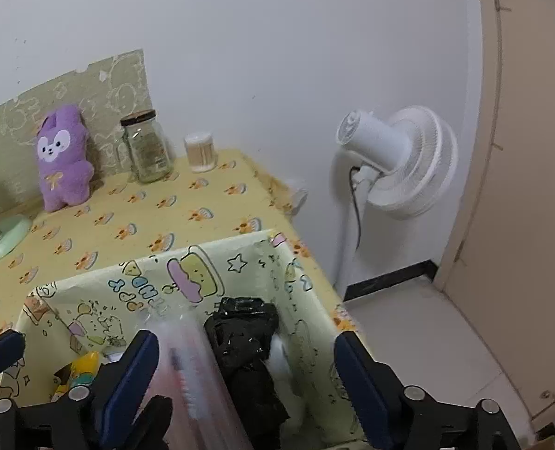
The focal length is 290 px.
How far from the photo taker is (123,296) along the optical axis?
0.173 metres

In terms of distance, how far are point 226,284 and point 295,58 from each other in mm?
597

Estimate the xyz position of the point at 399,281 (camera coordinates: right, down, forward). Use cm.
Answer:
(56.8, 24.3, 122.4)

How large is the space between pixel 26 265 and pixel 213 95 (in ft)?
1.668

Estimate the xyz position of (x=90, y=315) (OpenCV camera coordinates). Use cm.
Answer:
(-13.7, 6.4, 17.1)

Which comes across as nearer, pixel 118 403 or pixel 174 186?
pixel 118 403

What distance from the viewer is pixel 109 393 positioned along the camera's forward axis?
61mm

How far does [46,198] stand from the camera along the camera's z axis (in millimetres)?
454

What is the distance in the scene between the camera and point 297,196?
78.4cm

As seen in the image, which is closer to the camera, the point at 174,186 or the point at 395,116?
the point at 174,186

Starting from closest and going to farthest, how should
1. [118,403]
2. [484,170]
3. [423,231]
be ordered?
[118,403] → [484,170] → [423,231]

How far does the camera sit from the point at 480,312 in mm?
948

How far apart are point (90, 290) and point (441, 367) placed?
1.156 m

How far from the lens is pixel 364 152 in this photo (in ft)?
1.925

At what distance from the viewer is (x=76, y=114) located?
45.9cm

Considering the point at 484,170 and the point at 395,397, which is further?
the point at 484,170

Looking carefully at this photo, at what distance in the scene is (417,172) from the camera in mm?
545

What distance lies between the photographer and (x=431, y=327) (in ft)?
3.381

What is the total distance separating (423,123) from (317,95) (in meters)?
0.262

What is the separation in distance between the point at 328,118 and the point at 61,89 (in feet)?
2.113

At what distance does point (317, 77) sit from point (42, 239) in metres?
0.690

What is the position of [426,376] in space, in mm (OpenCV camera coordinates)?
(574, 534, 853)

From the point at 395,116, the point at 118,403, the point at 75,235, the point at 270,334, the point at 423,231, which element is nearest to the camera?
the point at 118,403
